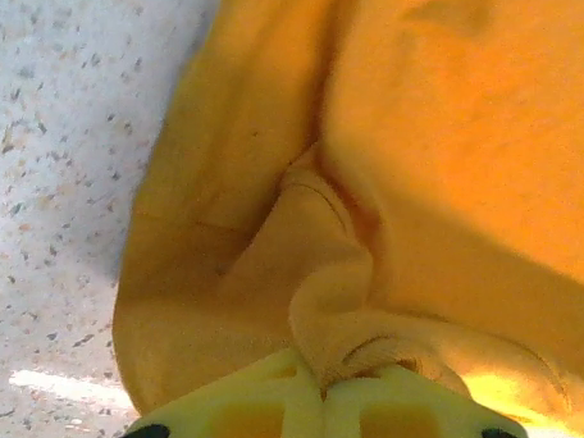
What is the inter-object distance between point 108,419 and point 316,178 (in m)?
0.117

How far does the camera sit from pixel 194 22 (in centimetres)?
17.5

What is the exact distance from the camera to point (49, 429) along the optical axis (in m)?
0.182

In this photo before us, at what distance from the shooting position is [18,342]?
173mm

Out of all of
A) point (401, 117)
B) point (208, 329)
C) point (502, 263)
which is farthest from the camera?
point (502, 263)

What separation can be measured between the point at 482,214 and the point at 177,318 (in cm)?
14.9

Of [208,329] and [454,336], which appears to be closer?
[208,329]

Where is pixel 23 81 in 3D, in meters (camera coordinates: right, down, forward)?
(-0.086, -0.044, 0.161)

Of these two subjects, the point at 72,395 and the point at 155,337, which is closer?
the point at 155,337

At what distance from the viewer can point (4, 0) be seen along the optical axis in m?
0.155

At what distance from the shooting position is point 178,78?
0.177 meters

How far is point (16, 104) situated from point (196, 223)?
0.228 feet

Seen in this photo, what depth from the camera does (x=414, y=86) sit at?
203 millimetres

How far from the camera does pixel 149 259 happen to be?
0.578 ft

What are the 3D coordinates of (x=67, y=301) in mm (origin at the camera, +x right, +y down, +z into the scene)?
(-77, 28, 176)

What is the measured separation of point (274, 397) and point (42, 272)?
5.06 inches

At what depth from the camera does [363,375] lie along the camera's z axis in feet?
0.264

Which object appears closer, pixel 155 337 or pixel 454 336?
pixel 155 337

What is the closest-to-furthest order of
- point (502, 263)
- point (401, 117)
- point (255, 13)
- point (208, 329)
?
point (208, 329) → point (255, 13) → point (401, 117) → point (502, 263)

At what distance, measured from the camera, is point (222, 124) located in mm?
180

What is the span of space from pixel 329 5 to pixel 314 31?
0.46 inches

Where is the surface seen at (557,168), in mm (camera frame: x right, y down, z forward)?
(134, -25, 243)
